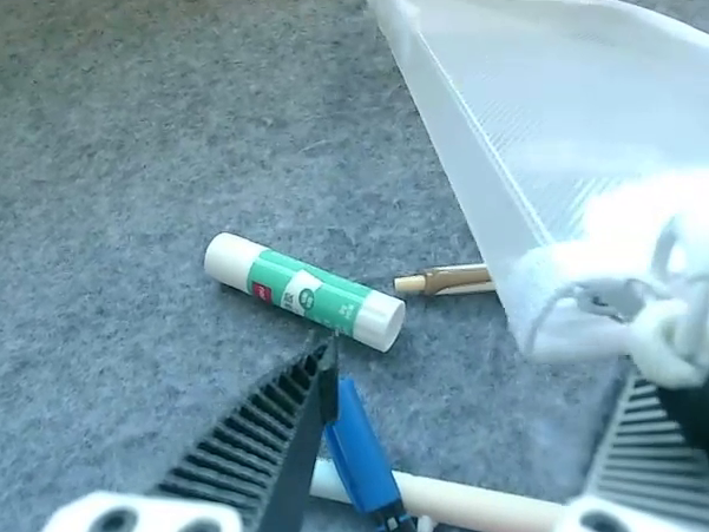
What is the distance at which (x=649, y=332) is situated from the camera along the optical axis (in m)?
0.08

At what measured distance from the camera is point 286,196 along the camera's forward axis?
9.79 inches

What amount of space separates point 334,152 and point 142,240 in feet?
0.32

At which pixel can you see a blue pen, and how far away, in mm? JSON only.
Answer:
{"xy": [360, 453], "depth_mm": 162}

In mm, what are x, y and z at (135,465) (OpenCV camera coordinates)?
(-78, 71, 191)

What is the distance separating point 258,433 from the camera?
94 millimetres

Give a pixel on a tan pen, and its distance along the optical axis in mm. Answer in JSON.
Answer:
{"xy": [448, 278], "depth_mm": 206}

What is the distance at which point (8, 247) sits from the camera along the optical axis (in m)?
0.25

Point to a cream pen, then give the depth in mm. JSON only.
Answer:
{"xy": [472, 506], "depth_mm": 162}

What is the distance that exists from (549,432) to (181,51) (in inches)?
11.12

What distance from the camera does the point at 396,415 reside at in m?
0.19

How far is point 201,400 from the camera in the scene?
20.1 cm

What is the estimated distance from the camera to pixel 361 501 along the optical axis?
159 millimetres

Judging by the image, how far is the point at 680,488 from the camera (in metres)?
0.08

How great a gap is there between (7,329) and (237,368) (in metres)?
0.11

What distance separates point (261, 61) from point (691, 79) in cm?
22.0

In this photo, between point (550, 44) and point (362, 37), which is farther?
point (362, 37)

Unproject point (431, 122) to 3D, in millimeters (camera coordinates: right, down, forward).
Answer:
(37, -69, 257)

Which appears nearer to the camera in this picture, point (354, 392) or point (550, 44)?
point (354, 392)

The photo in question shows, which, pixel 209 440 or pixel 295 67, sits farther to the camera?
pixel 295 67
